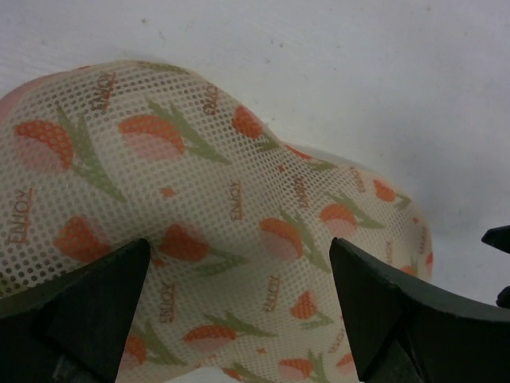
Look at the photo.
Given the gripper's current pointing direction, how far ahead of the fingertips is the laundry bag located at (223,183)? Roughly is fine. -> Around 1 in
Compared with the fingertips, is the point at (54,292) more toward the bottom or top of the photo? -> Bottom
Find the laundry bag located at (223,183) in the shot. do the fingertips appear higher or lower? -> Lower
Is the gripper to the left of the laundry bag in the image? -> No
